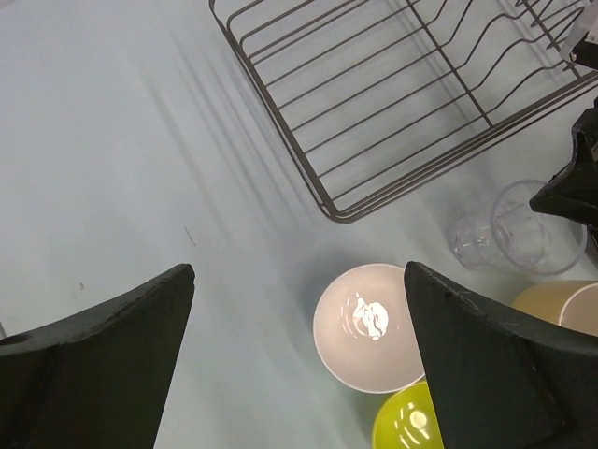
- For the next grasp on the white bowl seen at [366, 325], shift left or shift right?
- Right
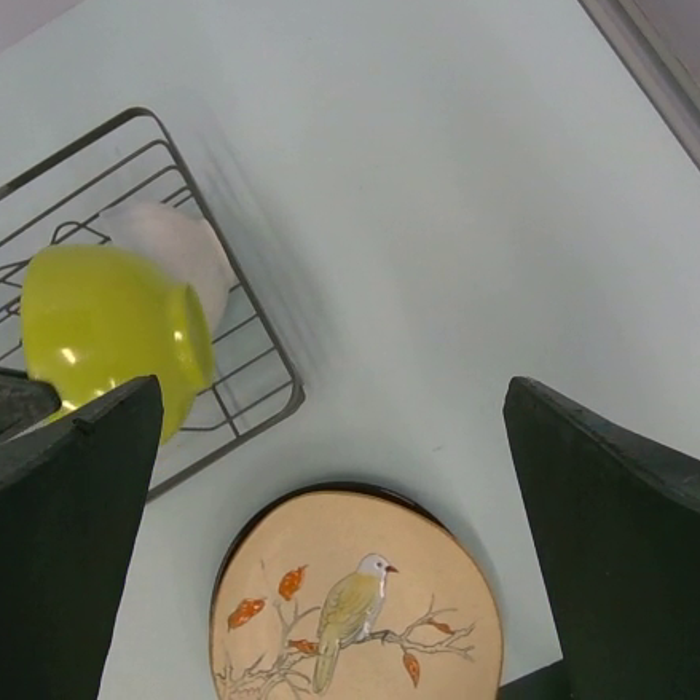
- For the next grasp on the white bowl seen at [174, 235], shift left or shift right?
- Left
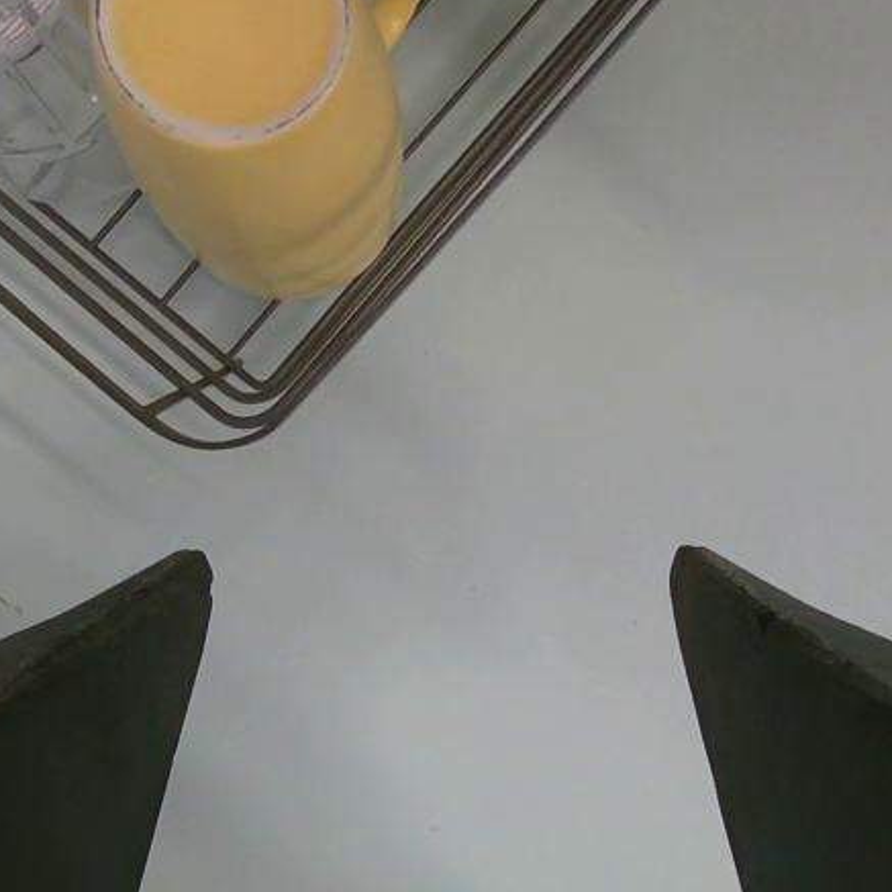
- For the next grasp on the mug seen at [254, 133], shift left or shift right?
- Left
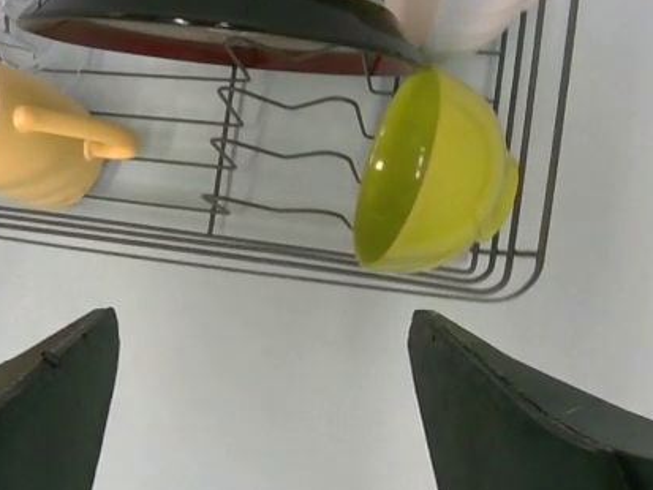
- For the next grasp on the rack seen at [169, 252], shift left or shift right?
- Left
